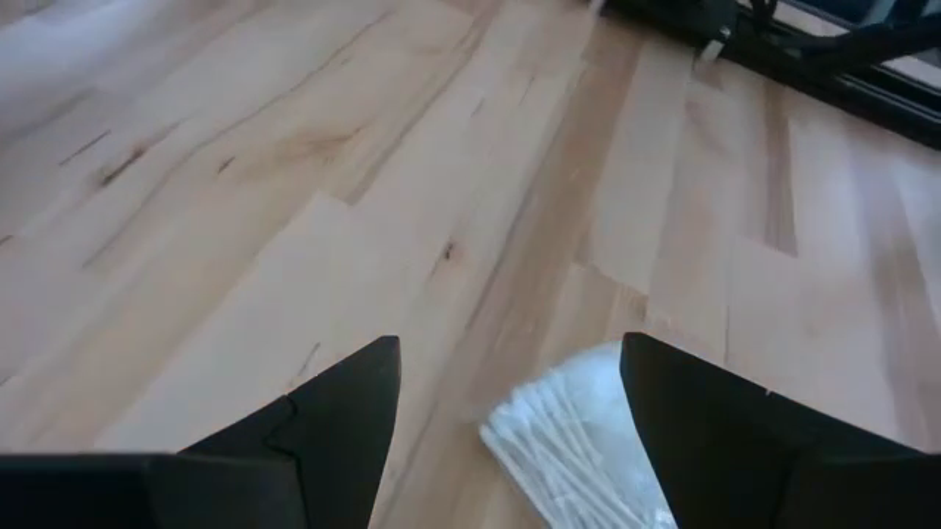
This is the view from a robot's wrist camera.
What is the depth gap between the gripper fingertips and the white packet @ <566, 432>, along the approach direction only? [meters] Roughly is fine.

0.05

The white packet @ <566, 432> is the target. How far do I shift sideways and vertically to align? [meters] Roughly is fine.

right: 0.02 and down: 0.06

